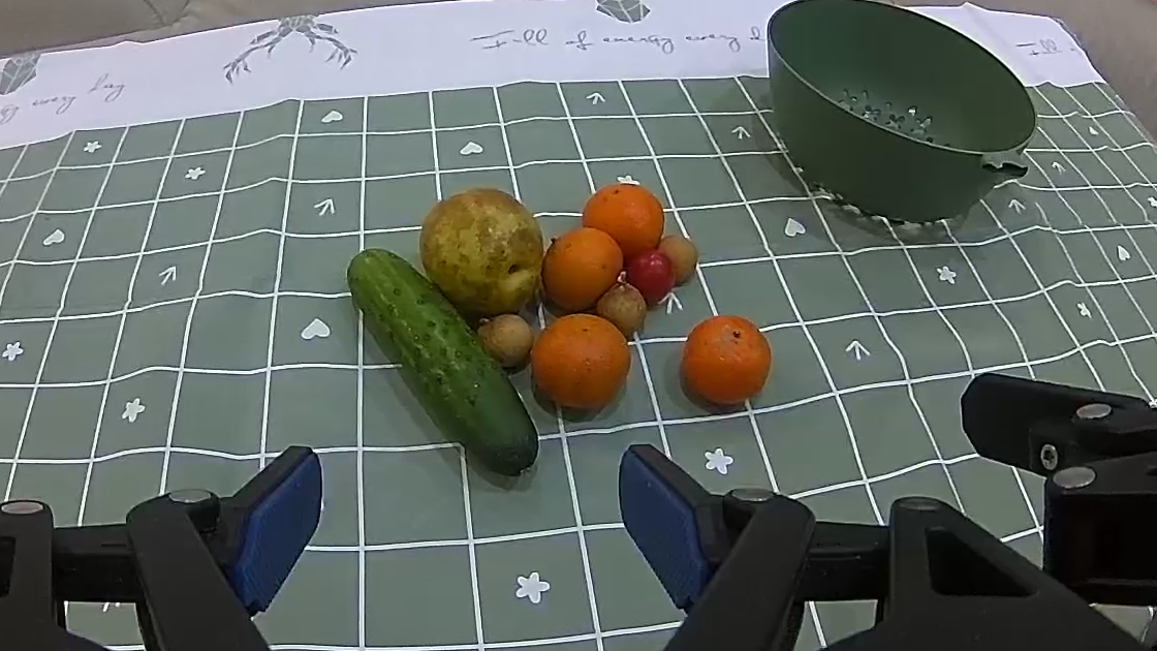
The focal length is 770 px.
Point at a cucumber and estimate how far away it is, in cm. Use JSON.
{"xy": [410, 317], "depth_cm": 36.3}
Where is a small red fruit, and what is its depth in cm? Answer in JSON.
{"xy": [651, 271], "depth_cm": 39.5}
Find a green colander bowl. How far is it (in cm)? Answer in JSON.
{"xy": [864, 74], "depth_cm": 52.2}
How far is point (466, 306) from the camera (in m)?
0.377
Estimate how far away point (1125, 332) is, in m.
0.370
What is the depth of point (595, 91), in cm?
55.1
